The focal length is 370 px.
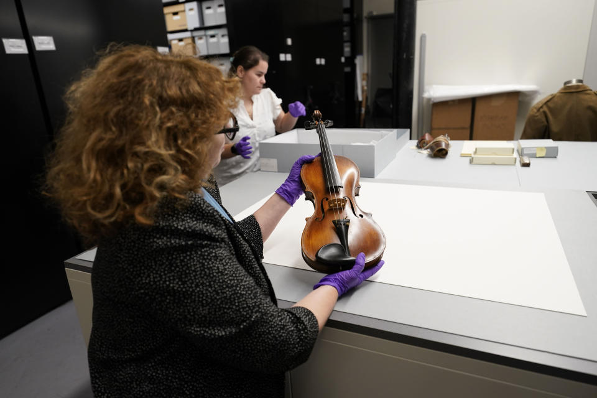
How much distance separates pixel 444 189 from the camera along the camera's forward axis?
153 cm

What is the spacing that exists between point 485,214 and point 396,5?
3029 millimetres

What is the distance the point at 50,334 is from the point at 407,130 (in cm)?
249

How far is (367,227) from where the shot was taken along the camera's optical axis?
97 cm

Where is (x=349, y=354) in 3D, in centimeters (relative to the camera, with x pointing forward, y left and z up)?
(82, -11, -34)

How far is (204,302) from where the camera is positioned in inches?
23.0

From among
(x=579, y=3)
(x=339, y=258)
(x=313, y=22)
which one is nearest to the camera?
(x=339, y=258)

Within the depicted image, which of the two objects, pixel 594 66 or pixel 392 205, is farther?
pixel 594 66

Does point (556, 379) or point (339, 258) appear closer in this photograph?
point (556, 379)

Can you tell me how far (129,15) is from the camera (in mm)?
2418

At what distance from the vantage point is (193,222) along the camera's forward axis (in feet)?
2.04

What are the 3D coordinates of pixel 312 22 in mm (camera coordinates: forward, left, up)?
(4391, -165, 2084)

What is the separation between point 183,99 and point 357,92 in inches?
218

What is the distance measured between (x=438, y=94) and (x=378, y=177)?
2486 mm

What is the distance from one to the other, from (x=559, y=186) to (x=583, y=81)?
268cm

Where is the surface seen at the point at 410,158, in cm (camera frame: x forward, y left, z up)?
(218, -65, 23)

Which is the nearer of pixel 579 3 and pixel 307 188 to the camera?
pixel 307 188

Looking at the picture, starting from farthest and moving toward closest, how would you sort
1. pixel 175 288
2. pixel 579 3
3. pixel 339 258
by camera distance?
pixel 579 3 → pixel 339 258 → pixel 175 288

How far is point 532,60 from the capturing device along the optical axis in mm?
3666

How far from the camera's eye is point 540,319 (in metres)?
0.75

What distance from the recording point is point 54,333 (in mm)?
2016

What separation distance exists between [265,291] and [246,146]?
4.52ft

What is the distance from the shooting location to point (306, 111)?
4570 mm
